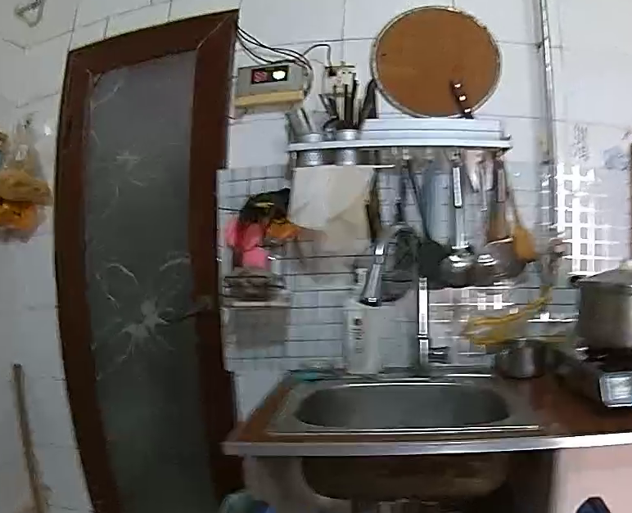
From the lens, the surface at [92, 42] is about 1592 mm away.
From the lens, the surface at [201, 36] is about 1524 mm away.
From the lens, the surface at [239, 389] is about 1478 mm away.
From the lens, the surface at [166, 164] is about 1546 mm away.
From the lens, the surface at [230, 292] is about 1367 mm away.
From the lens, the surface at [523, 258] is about 1287 mm away.
